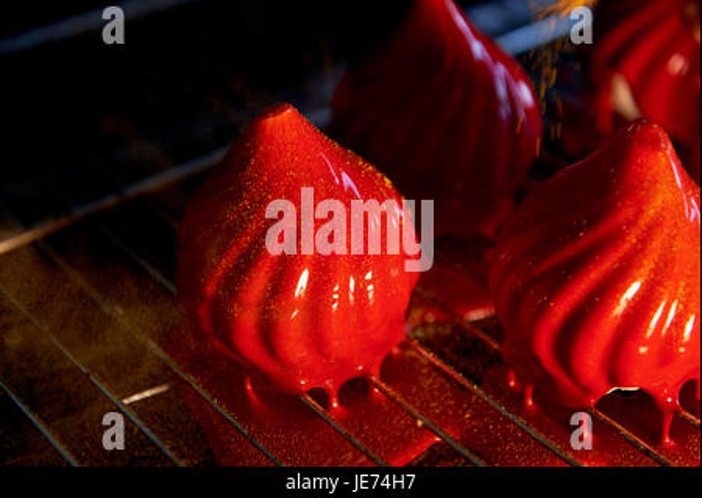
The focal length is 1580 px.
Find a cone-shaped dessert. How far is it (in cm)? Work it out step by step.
Position in the image: (298, 283)
Edges: (251, 124), (333, 395)
Apparent size = √((333 - 251)² + (395 - 124)²) = 283 px
Real size ≈ 7.0 cm
Distance = focal length · real size / apparent size = 1580 · 7.0 / 283 = 39.1 cm
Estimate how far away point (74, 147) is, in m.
0.503
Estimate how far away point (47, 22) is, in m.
0.468
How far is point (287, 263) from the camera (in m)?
0.385
